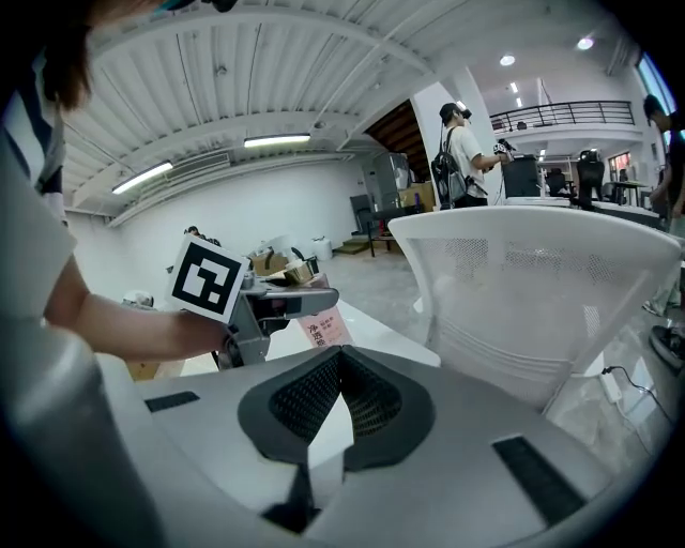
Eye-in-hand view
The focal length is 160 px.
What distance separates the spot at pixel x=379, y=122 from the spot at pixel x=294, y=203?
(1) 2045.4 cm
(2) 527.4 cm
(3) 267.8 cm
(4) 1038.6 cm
(3)

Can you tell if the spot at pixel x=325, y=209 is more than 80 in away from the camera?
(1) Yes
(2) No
(1)

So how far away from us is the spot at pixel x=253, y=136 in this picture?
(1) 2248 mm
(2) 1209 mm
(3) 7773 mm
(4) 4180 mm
(1)

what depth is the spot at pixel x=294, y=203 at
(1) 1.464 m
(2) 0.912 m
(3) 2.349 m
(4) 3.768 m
(4)

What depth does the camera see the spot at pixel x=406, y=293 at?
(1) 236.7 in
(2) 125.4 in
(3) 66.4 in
(3)

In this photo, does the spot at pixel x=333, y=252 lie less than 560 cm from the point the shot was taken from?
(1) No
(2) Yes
(2)

